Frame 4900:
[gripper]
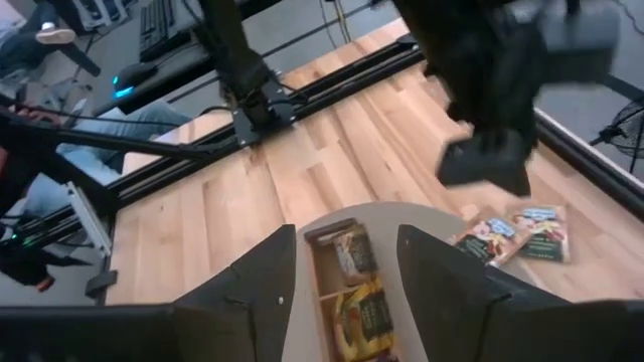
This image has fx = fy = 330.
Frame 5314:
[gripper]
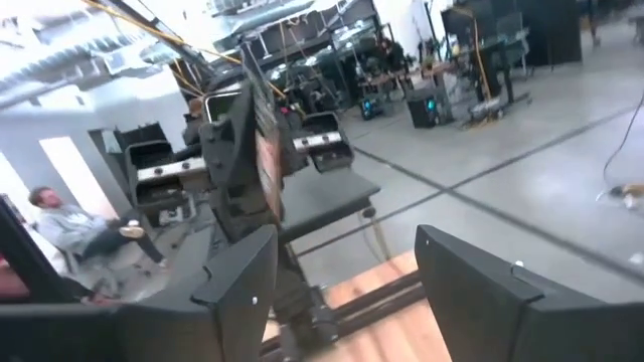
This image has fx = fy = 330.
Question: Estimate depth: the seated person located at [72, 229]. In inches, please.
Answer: 125

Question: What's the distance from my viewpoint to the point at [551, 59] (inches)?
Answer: 194

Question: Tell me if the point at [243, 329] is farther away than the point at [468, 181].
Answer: No.

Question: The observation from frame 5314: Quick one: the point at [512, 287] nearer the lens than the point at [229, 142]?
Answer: Yes.

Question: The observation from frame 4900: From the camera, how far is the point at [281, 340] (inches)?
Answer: 3

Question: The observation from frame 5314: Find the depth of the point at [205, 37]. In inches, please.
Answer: 188

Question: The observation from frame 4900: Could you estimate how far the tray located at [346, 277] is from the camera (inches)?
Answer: 15

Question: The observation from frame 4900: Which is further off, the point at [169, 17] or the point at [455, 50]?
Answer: point at [169, 17]

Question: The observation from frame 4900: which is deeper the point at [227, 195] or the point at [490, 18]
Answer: point at [227, 195]

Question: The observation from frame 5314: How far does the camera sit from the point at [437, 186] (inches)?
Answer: 124

